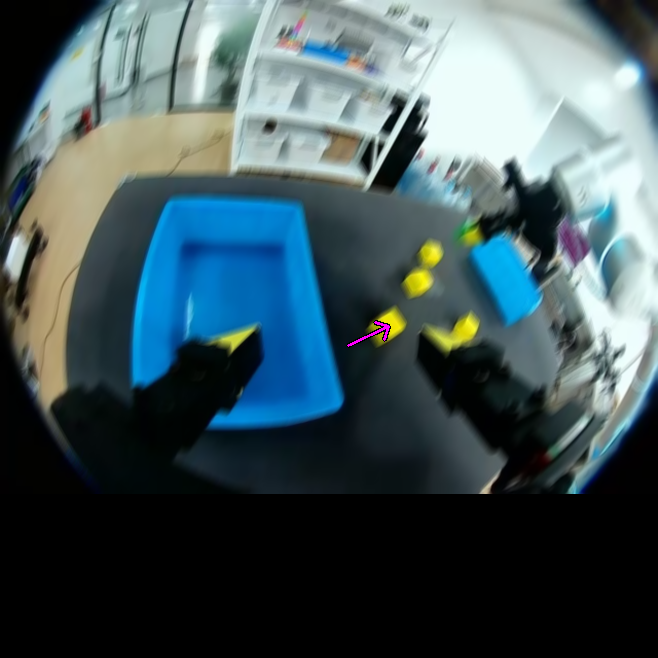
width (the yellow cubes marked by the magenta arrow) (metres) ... 0.043
